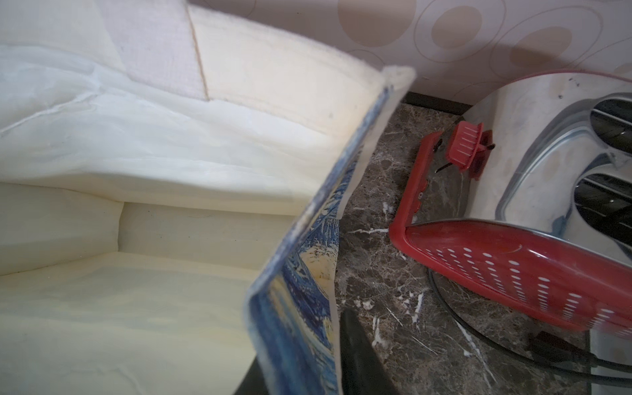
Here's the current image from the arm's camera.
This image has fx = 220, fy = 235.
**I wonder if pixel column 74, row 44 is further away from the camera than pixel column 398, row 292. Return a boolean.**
false

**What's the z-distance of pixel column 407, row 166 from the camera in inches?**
Roughly 14.3in.

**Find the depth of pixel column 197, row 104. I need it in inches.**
About 4.6in.

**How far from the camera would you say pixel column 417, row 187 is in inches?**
12.2in, roughly.

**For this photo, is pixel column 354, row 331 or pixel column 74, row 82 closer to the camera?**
Looks like pixel column 354, row 331.

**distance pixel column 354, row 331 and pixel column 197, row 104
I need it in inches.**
Looks like 4.9in.

